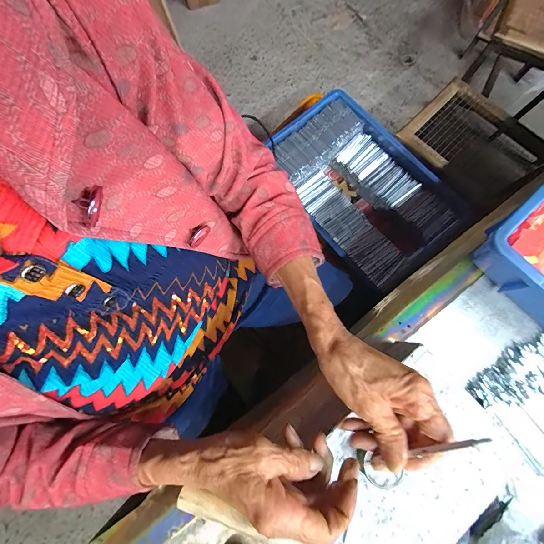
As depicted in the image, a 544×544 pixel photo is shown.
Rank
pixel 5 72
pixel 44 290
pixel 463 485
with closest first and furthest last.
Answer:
pixel 5 72, pixel 44 290, pixel 463 485

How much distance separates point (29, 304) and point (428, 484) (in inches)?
14.16

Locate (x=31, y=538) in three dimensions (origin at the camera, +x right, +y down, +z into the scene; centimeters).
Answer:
(-65.7, 72.6, 80.6)

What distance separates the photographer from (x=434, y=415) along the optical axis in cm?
20.8

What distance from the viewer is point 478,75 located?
3.720 feet

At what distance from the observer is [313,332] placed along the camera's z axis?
24.7 cm

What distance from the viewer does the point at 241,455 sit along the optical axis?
21.5 centimetres

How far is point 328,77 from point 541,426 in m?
1.249

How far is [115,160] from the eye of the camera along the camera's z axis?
18.8 cm

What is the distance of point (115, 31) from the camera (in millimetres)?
160

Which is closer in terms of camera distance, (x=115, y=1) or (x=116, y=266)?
(x=115, y=1)

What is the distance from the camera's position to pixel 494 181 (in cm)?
105.1

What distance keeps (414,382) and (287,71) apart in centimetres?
128.7

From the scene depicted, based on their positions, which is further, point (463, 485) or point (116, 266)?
point (463, 485)

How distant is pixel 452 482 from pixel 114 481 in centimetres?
30.3

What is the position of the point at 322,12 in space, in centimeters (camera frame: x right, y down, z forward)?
(21.2, -109.4, 124.8)

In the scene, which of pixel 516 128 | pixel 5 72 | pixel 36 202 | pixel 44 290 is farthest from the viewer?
pixel 516 128

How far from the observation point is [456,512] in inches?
10.84

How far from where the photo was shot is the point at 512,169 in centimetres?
99.2

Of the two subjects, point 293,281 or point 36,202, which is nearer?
point 36,202

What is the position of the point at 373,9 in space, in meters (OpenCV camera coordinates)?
(0.434, -1.119, 1.261)

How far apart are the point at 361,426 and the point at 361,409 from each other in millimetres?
48

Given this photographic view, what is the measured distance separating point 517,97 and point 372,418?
1543 millimetres
